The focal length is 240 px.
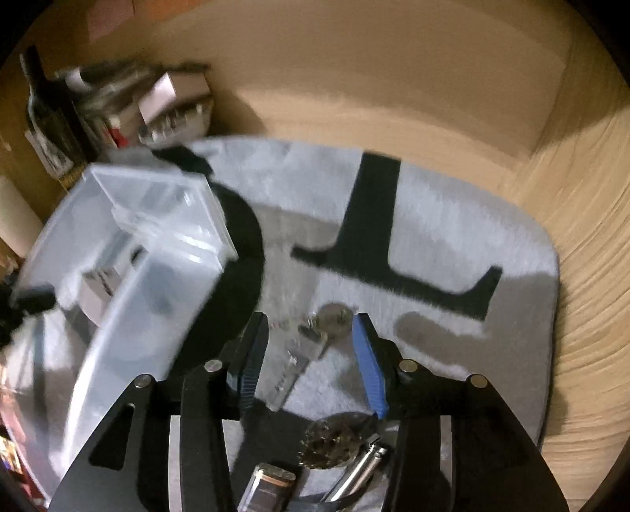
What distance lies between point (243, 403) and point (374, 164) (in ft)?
0.761

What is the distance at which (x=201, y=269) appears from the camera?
177 mm

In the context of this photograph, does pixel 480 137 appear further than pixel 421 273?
Yes

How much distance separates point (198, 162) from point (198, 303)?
176 mm

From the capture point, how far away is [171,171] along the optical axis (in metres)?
0.244

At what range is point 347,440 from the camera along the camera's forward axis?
10.3cm

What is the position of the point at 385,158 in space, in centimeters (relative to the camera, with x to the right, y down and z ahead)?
(7.9, -10.6, 22.9)

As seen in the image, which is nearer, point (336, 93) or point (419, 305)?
point (419, 305)

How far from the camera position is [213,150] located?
250 millimetres

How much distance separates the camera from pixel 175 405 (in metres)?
0.063

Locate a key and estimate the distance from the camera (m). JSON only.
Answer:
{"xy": [299, 355], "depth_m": 0.146}

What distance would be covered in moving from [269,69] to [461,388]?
336 mm

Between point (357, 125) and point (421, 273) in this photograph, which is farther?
point (357, 125)

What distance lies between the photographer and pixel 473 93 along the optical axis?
0.171m

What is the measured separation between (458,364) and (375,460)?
0.086 m

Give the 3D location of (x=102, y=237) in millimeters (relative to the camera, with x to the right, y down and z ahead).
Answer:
(-219, -24, 186)

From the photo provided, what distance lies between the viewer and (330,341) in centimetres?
15.0

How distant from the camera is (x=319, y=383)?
136 mm
